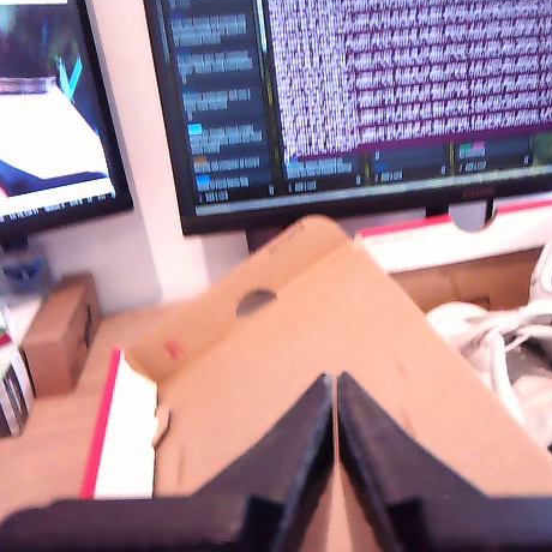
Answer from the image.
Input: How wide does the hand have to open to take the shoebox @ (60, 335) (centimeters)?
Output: Roughly 5.8 cm.
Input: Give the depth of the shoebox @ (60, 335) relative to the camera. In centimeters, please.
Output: Roughly 44.5 cm.
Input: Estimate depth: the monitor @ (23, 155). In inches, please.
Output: Roughly 18.1 in.
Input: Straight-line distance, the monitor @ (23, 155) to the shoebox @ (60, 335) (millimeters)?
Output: Roughly 156 mm.
